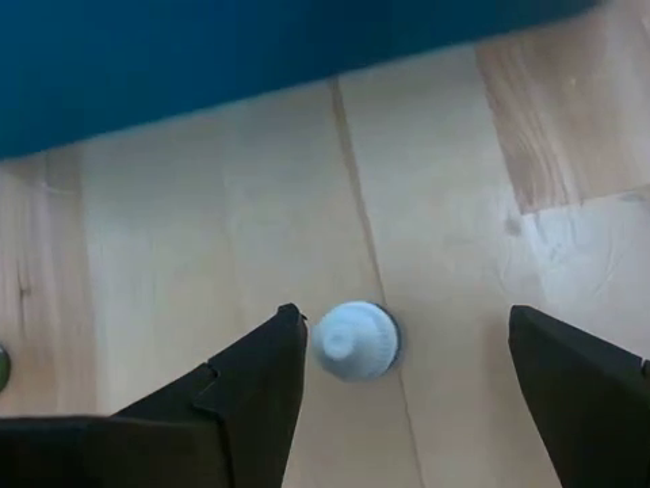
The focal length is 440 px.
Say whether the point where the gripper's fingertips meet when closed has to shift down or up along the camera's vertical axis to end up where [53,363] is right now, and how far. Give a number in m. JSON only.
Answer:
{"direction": "down", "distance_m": 0.019}

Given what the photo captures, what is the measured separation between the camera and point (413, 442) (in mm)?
117

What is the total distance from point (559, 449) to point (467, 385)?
0.037m

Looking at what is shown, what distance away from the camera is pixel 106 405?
0.142 meters

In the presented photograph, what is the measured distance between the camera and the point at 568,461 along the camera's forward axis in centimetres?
7.7

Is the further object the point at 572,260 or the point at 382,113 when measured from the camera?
the point at 382,113

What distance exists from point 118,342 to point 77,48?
85 mm

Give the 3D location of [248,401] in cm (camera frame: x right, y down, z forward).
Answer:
(-1.2, 2.4, 6.9)

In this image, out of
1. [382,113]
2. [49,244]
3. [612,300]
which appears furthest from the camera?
[49,244]

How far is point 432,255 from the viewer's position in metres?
0.126

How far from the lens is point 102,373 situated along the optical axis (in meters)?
0.144

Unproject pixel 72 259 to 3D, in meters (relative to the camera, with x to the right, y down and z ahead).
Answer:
(-0.084, 0.005, 0.155)

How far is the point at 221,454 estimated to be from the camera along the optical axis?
0.197 ft

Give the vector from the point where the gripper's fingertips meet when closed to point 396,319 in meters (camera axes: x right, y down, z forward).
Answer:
(0.000, 0.002, 0.018)

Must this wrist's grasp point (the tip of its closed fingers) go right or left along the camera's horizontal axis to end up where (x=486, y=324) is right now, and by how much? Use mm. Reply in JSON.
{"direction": "right", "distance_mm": 24}

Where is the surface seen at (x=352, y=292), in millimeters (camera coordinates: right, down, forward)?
(8, 14, 129)

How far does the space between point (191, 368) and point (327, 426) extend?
0.045 meters

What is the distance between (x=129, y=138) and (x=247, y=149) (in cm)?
4.4

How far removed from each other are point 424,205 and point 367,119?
0.110 feet

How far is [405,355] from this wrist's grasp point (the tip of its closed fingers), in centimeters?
1.9

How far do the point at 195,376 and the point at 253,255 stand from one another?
0.070 m

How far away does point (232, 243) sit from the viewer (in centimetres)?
14.2

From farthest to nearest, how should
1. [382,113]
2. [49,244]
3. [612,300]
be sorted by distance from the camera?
1. [49,244]
2. [382,113]
3. [612,300]

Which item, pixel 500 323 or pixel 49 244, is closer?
pixel 500 323

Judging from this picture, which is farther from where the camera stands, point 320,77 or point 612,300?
point 320,77

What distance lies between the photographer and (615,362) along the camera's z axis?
69 mm

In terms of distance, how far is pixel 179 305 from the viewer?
0.142 metres
